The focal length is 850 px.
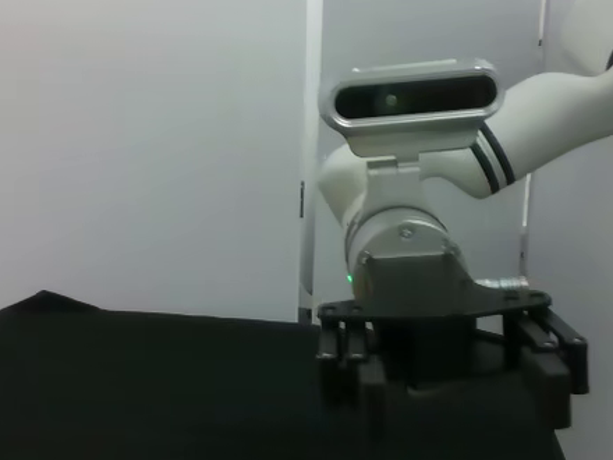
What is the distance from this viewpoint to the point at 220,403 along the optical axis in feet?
2.407

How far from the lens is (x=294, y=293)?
959mm

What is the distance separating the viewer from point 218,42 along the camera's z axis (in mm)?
905

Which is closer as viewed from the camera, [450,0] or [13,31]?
[13,31]

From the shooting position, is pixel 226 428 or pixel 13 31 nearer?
pixel 226 428

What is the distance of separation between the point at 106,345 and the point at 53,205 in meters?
0.176

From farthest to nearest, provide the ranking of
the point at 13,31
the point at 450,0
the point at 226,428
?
the point at 450,0 → the point at 13,31 → the point at 226,428

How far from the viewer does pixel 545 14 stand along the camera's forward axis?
142.9 cm

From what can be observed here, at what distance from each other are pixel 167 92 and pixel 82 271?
22.1 cm

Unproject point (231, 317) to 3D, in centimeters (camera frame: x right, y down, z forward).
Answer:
(-8.5, 9.9, 96.7)

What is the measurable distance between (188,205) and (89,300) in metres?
0.157

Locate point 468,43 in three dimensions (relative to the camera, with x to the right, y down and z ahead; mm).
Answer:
(277, -318, 1449)

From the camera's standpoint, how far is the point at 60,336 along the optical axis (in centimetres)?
87.8

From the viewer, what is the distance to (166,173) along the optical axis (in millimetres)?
928

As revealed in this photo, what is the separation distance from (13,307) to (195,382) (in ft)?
0.925

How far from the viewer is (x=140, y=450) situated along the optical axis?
0.654 m

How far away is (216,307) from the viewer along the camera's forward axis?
96.3 cm

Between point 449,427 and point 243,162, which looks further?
point 243,162

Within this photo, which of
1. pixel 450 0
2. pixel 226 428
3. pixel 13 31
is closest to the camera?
pixel 226 428

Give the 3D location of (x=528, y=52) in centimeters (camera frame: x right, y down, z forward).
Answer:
(37.7, -30.3, 144.7)

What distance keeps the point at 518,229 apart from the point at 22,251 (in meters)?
0.634

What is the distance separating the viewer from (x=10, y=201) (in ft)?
3.044

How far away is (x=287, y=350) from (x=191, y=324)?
0.127 meters
